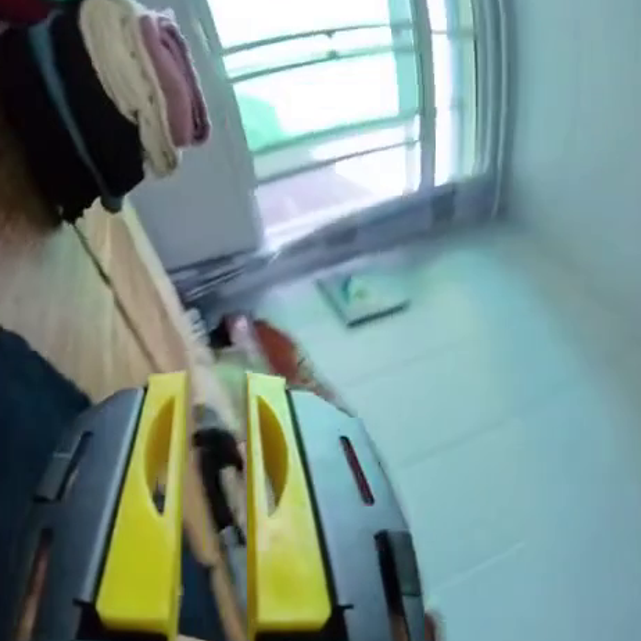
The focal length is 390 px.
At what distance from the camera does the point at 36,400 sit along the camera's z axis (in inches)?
12.48

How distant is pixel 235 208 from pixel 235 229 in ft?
0.610

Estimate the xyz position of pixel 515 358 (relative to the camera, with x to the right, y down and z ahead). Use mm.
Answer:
(1446, 227, 2778)

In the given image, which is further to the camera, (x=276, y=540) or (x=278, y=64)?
(x=278, y=64)

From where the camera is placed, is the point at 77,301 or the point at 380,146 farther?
the point at 380,146

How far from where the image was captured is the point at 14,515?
0.211 meters

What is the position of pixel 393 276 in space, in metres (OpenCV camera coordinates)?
(0.640, -0.384, 3.477)

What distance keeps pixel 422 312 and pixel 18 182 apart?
2970 mm

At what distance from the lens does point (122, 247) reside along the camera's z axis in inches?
46.10

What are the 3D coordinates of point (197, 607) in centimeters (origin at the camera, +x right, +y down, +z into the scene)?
(-18.6, 49.0, 52.9)

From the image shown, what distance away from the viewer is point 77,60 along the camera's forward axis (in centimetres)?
48.4

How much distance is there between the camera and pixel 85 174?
59.1cm

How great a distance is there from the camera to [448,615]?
1.639 metres

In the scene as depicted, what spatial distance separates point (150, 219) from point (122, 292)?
203.1 cm

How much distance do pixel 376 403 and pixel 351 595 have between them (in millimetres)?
2626

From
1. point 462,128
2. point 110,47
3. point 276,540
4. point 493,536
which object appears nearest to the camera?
point 276,540

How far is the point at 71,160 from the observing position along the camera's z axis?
56.5cm

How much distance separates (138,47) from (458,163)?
158.20 inches

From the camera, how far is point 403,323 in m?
3.098

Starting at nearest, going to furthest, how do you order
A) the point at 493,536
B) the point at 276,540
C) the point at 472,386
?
1. the point at 276,540
2. the point at 493,536
3. the point at 472,386

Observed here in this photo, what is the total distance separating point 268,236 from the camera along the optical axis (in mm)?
3436

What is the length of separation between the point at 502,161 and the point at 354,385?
2802 millimetres

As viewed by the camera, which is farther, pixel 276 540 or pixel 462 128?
pixel 462 128
